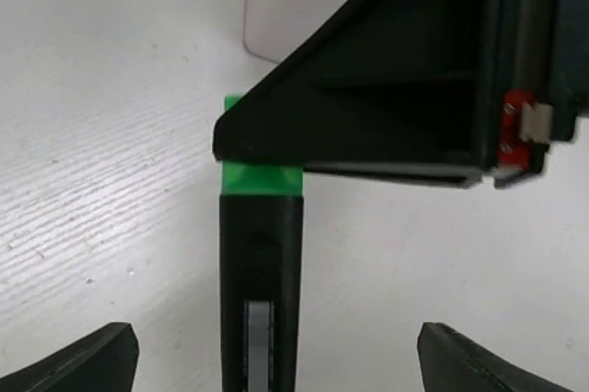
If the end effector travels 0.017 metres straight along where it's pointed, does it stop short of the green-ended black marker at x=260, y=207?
Yes.

